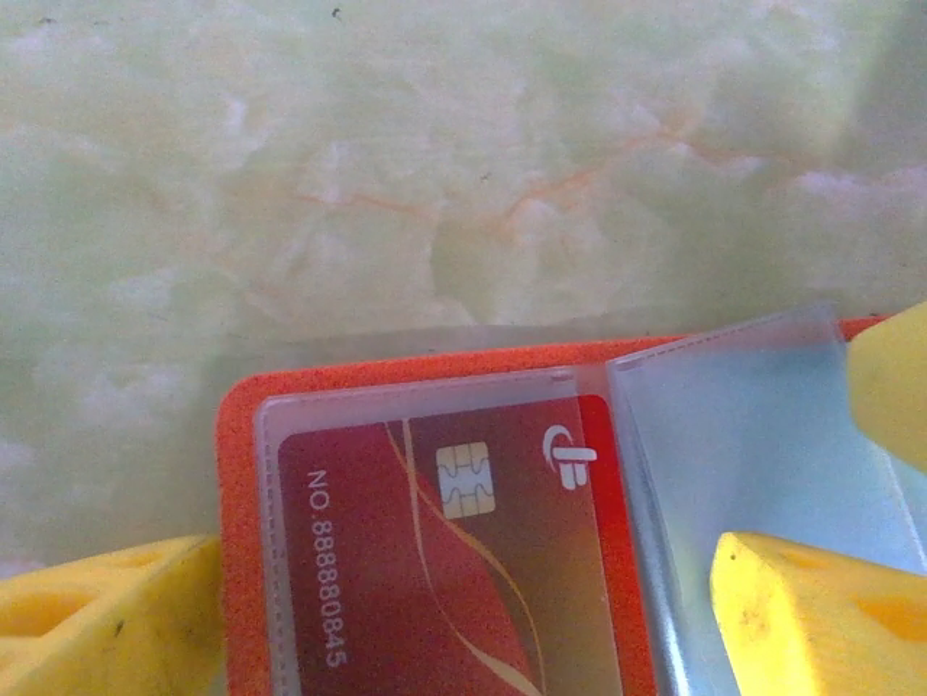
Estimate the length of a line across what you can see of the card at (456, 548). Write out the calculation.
Actual size ≈ 5.1 cm
Endpoints: (285, 552), (598, 546)
Size in pixels = √((598 - 285)² + (552 - 546)²) = 313 px
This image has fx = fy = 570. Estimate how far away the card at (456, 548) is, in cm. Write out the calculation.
Depth = focal length · actual size / size in pixels = 570 · 5.1 / 313 = 9.3 cm
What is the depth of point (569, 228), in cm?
11.3
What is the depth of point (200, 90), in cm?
10.4
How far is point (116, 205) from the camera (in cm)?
9.9
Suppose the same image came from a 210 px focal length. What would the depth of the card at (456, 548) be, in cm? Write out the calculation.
Depth = focal length · actual size / size in pixels = 210 · 5.1 / 313 = 3.4 cm
